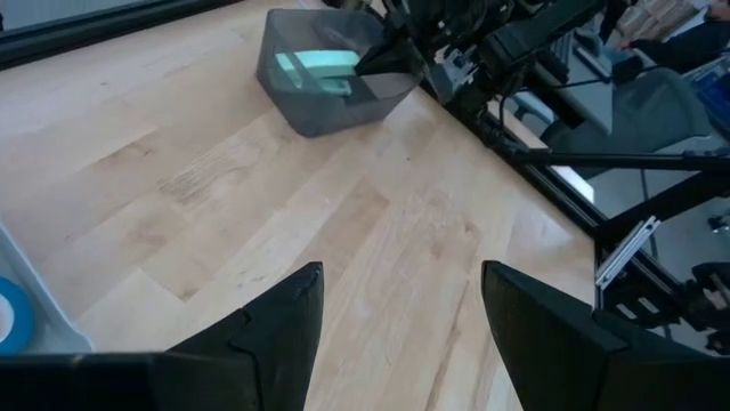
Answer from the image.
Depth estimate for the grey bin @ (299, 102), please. Approx. 419mm
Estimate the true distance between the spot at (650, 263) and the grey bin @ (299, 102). Approx. 739mm
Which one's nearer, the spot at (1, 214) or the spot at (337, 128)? The spot at (1, 214)
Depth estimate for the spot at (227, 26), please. Approx. 488mm
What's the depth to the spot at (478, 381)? Approx. 400mm
